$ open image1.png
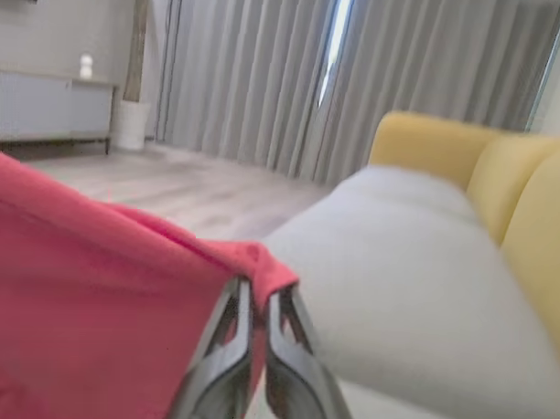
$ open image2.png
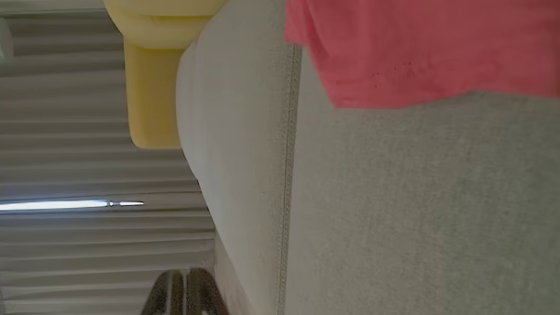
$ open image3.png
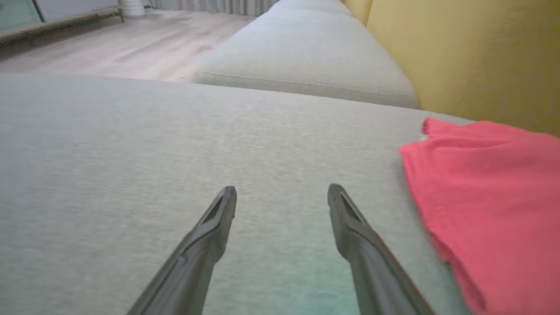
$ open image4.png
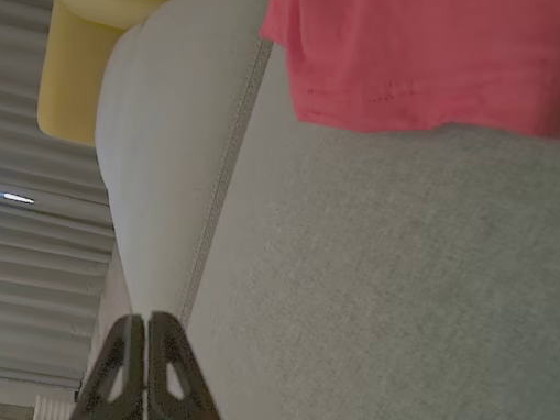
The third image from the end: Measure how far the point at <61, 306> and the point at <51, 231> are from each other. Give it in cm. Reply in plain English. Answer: The real-world distance between the point at <61, 306> and the point at <51, 231> is approximately 72 cm.
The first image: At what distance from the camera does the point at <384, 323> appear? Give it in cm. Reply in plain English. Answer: Along the camera's viewing axis, the point at <384, 323> is 63 cm out.
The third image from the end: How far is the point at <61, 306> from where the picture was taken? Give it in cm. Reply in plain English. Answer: The point at <61, 306> appears at a camera distance of 360 cm.
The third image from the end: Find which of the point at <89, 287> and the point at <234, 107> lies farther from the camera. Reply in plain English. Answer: Given the point at <89, 287> and the point at <234, 107>, the farther one from the lens is the point at <89, 287>.
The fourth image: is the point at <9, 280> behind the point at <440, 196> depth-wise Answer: Yes
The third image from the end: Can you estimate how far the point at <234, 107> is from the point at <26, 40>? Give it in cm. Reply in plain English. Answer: Measured point to point, the point at <26, 40> and the point at <234, 107> are 317 cm apart.
